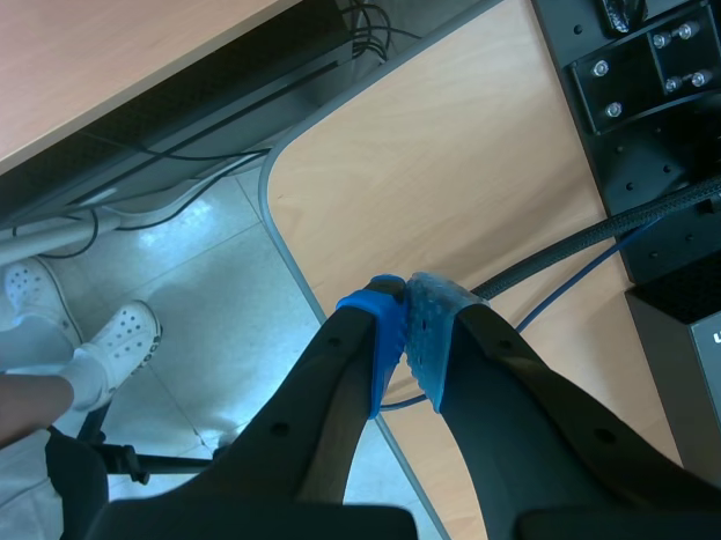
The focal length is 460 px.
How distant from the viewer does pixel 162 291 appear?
1115 mm

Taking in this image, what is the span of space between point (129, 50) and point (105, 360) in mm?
838

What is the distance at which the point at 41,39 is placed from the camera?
325mm

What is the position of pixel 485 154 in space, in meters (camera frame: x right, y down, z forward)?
(0.094, -0.087, 0.341)

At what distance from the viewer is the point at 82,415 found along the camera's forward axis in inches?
43.66

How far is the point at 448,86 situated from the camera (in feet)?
1.08

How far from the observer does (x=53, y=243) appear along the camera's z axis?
0.85 meters

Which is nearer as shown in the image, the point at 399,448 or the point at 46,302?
the point at 399,448

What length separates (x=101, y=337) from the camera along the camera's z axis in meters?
1.01

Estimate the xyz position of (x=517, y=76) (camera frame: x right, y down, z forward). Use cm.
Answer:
(11.4, -14.0, 32.8)

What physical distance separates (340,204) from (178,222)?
83.2cm

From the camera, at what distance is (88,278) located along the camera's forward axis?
3.616 feet

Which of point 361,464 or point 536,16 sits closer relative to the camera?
point 536,16

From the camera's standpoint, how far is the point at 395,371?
0.39m

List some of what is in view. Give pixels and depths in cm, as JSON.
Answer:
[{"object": "wooden desk", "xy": [454, 164], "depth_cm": 34.3}]

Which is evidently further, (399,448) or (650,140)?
(399,448)

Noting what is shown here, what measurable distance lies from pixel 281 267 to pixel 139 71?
0.78 m

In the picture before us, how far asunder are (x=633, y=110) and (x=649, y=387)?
0.769 feet
